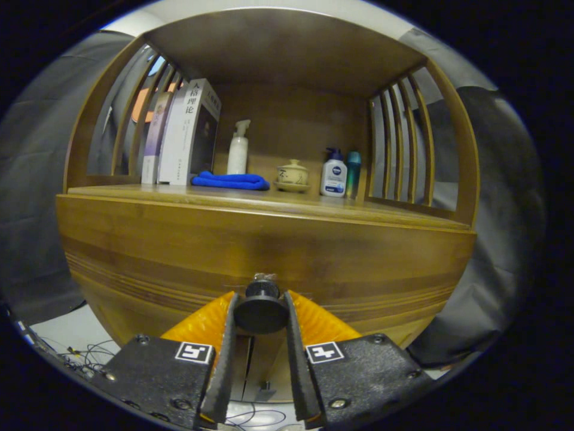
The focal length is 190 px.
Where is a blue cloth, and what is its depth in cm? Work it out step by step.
Pixel: (247, 181)
Endpoints: (193, 178), (268, 183)
Apparent span = sqrt((268 - 193)**2 + (183 - 178)**2) = 75 px
Actual span ~ 14.3 cm
Depth = focal length * actual span / apparent span = 190 * 14.3 / 75 = 36.2 cm
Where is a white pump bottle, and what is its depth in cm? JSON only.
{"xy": [238, 145], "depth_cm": 42.3}
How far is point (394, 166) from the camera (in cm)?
34.1
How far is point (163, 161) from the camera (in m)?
0.322
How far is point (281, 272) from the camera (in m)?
0.147
